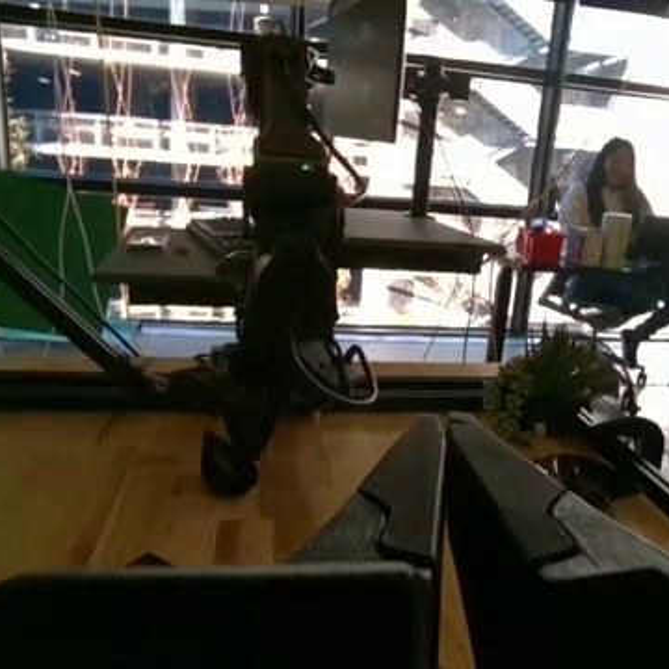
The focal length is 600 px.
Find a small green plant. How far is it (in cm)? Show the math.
Pixel: (562, 374)
Endpoints: (485, 412), (600, 350)
Size in the image = √((600 − 485)² + (412 − 350)²) = 131 px
Real size ≈ 15.1 cm
Depth = focal length × real size ÷ size in the image = 600 × 15.1 ÷ 131 = 69.2 cm
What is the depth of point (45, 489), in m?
0.52
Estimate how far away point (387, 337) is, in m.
3.50
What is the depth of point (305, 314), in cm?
46.8
